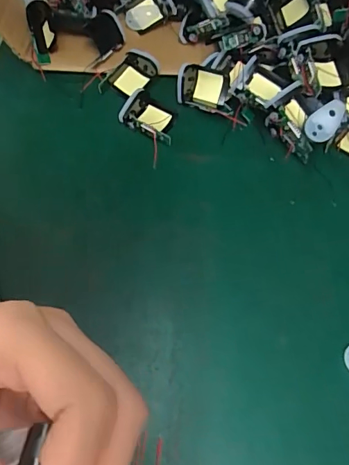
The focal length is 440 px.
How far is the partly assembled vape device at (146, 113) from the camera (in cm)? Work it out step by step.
Endpoints: (120, 109), (169, 141)
True size ≈ 5.2 cm
Size in the image = √((169 − 120)² + (141 − 109)²) = 59 px
Depth = focal length × true size / size in the image = 440 × 5.2 / 59 = 38.8 cm
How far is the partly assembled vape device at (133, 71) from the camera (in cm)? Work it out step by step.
Endpoints: (149, 55), (118, 93)
True size ≈ 4.6 cm
Size in the image = √((149 − 118)² + (93 − 55)²) = 49 px
Depth = focal length × true size / size in the image = 440 × 4.6 / 49 = 41.3 cm
